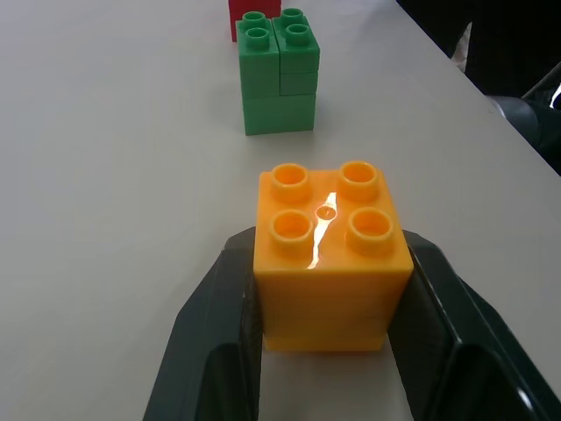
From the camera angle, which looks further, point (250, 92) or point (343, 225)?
point (250, 92)

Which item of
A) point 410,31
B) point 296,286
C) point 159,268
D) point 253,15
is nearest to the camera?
point 296,286

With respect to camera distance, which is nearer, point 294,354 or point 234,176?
point 294,354

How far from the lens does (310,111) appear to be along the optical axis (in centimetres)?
15.2

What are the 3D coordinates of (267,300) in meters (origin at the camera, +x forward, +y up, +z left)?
(0.074, -0.019, 0.003)

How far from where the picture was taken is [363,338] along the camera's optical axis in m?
0.085

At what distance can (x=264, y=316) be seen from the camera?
79mm

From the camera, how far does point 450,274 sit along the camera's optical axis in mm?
67

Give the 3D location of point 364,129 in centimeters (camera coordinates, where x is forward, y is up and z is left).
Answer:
(15.9, 3.8, -3.9)

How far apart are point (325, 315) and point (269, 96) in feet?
0.325

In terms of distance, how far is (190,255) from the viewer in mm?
109

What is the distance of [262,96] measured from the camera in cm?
14.5

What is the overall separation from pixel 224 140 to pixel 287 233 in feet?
0.298

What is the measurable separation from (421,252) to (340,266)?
1.9cm

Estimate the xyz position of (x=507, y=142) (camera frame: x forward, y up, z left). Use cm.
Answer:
(15.7, 3.2, -10.5)

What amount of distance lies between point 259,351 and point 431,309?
0.035 meters

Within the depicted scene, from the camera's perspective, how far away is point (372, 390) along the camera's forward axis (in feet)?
0.261

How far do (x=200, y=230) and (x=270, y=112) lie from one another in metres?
0.064

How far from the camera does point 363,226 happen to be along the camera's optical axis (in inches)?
2.89

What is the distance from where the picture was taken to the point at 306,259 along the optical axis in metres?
0.069

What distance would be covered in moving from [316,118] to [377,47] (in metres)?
0.090

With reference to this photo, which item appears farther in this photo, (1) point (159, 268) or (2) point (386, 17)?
(2) point (386, 17)

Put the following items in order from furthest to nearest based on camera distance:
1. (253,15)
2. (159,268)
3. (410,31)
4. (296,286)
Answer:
(410,31) → (253,15) → (159,268) → (296,286)
